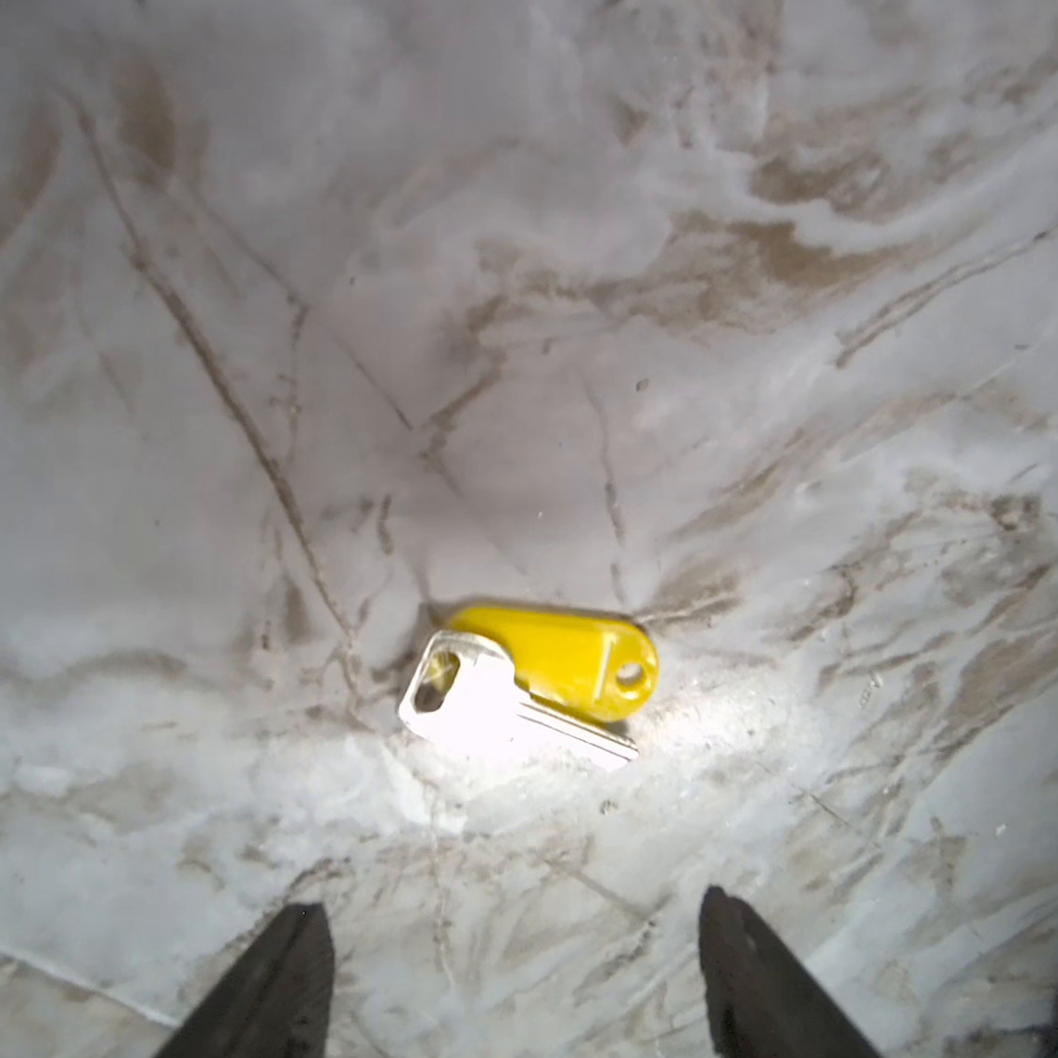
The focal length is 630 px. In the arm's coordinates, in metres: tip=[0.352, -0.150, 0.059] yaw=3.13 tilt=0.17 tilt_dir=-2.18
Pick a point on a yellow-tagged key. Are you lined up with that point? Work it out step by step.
Yellow-tagged key: pixel (553, 665)
Going straight down, the gripper lands at: (498, 747)
Gap right in the image ≈ 0.011 m
Gap up in the image ≈ 0.020 m
Image right, in the arm's axes = (cos(yaw), sin(yaw)) = (cos(3.13), sin(3.13)) = (-1.000, 0.012)
Image up, in the arm's axes = (-sin(yaw), cos(yaw)) = (-0.012, -1.000)
Move = gap right × image right + gap up × image up = 0.011 × (-1.000, 0.012) + 0.020 × (-0.012, -1.000) = (-0.011, -0.020) m
Goal = tip + move = (0.352, -0.150) + (-0.011, -0.020) = (0.341, -0.170) m
Length of the move = √((-0.011)² + (-0.020)²) = 0.023 m
Lined up (within 0.02 m)? 0.023 ≥ 0.02, so no
